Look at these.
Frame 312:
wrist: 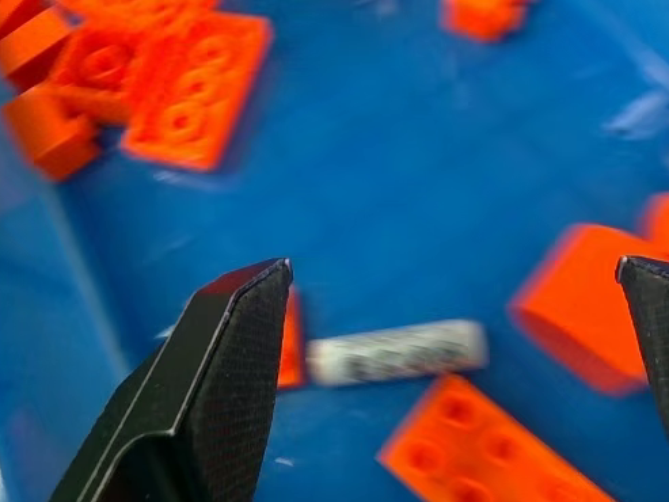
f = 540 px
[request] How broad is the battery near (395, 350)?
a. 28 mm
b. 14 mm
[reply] b
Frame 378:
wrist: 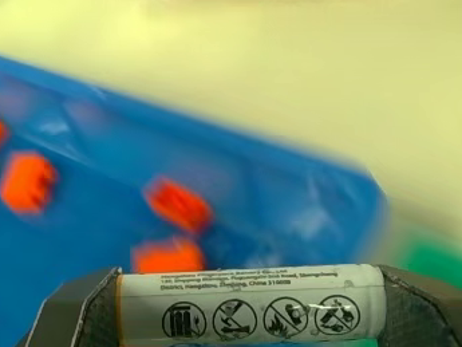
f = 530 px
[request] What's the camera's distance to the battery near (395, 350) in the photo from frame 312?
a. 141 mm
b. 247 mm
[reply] a
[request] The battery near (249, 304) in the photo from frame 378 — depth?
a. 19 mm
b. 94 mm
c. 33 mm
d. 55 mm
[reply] b
